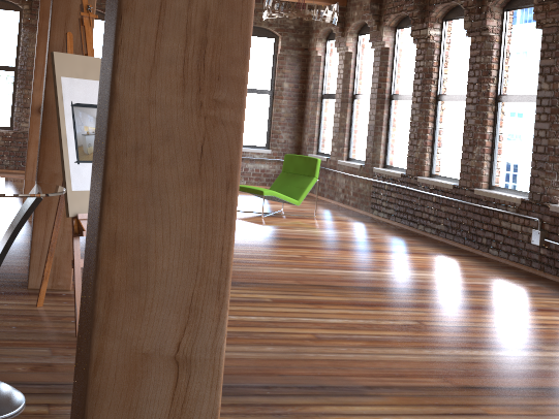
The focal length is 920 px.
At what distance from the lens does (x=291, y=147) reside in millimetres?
16258

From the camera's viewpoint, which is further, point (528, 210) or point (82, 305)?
point (528, 210)

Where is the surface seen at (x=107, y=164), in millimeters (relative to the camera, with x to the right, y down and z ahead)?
(-355, -93, 1886)

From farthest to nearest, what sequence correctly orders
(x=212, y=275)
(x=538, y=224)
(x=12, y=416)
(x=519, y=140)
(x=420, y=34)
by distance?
(x=420, y=34), (x=519, y=140), (x=538, y=224), (x=12, y=416), (x=212, y=275)

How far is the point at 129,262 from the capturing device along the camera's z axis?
1.92 meters

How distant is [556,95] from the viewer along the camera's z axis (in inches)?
346

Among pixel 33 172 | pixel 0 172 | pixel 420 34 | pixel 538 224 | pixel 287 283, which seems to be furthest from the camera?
pixel 0 172

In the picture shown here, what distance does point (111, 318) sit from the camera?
6.32 feet

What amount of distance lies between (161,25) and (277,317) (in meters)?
4.32

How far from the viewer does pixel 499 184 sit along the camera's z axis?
10.0 m

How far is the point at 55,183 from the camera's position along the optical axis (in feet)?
20.2

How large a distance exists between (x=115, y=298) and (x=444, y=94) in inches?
388

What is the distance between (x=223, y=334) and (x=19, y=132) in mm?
13649

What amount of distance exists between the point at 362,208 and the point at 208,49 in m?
11.5

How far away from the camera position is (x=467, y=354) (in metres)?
5.55

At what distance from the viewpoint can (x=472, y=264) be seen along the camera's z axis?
922 centimetres

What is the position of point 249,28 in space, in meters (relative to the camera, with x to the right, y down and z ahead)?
(-0.06, -0.39, 1.93)

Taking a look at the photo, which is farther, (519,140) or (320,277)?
(519,140)

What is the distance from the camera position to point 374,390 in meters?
4.64

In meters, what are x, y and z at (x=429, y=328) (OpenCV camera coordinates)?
(0.98, 0.77, 6.15)

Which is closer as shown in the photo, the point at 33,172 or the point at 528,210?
the point at 528,210

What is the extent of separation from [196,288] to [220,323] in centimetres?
9

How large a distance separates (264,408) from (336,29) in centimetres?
1089
